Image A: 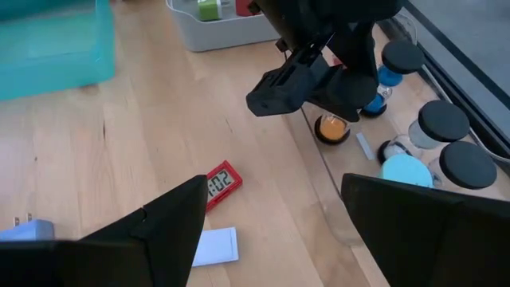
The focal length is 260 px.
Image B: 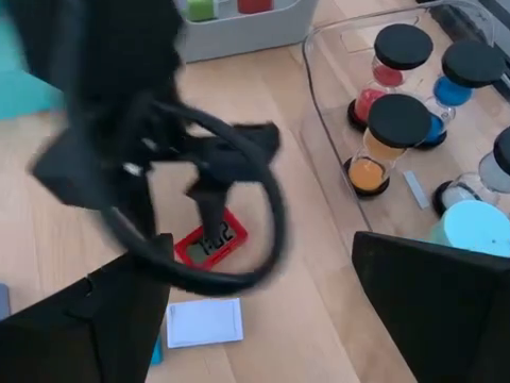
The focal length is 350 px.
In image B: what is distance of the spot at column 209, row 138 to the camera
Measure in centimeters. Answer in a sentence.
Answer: Looking through the camera, the spot at column 209, row 138 is about 22.8 centimeters away.
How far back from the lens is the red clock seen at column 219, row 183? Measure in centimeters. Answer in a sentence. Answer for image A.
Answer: The range from the camera to the red clock seen at column 219, row 183 is 31.5 centimeters.
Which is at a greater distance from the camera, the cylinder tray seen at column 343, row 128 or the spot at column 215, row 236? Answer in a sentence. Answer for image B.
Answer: When the cylinder tray seen at column 343, row 128 and the spot at column 215, row 236 are compared by camera distance, the farther is the cylinder tray seen at column 343, row 128.
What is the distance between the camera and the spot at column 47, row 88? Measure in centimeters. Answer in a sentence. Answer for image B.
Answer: From the look of it, the spot at column 47, row 88 is 36.1 centimeters from the camera.
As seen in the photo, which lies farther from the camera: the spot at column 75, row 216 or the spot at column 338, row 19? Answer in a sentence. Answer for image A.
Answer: Looking at the spot at column 75, row 216 and the spot at column 338, row 19, the one further back is the spot at column 75, row 216.
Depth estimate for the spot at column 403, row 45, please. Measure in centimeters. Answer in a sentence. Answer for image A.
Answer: The estimated depth of the spot at column 403, row 45 from the camera is 29.8 centimeters.
